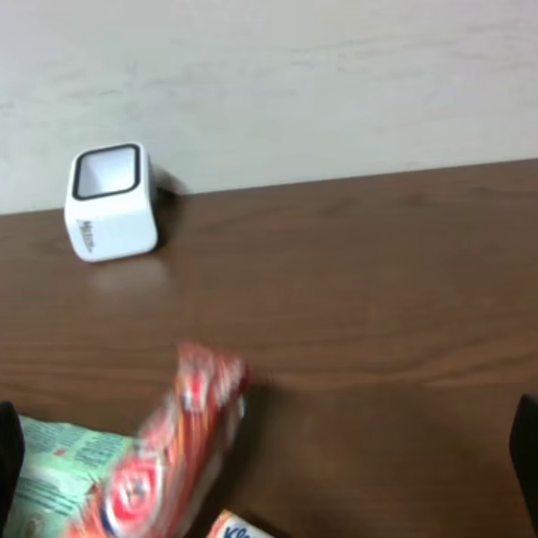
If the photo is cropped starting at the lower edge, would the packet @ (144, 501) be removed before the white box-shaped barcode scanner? Yes
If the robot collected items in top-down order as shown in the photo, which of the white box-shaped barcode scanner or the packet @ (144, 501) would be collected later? The packet
